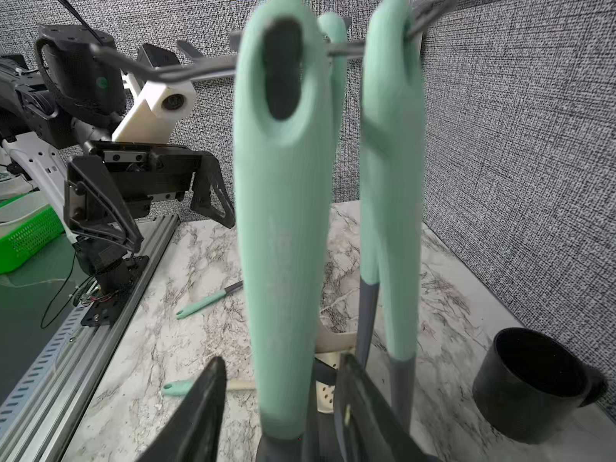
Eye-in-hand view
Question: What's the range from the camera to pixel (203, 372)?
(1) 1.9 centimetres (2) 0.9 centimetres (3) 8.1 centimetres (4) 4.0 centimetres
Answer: 3

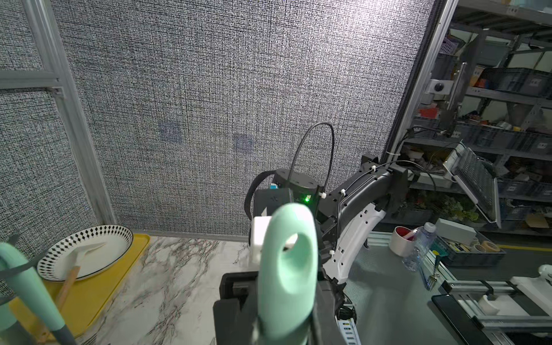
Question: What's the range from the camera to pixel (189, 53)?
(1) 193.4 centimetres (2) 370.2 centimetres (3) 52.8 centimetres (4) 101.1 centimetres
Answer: 3

